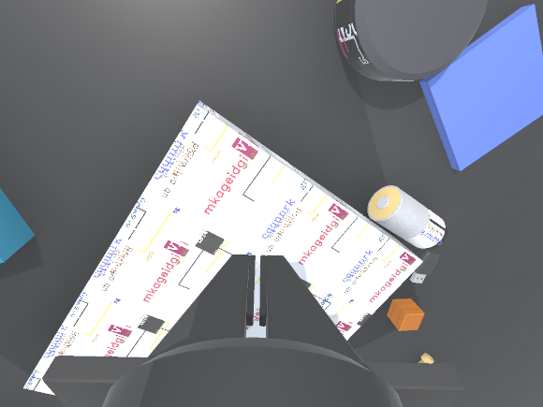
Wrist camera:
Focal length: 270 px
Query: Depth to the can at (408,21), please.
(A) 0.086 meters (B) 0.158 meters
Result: B
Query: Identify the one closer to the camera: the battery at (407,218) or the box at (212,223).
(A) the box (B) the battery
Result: A
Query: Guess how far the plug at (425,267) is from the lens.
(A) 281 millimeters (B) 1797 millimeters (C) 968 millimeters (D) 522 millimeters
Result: A
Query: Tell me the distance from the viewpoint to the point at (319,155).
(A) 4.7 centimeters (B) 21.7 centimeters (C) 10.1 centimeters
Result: B
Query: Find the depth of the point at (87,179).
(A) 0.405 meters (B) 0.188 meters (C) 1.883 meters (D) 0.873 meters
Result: B
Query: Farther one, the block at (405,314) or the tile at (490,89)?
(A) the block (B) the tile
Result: A
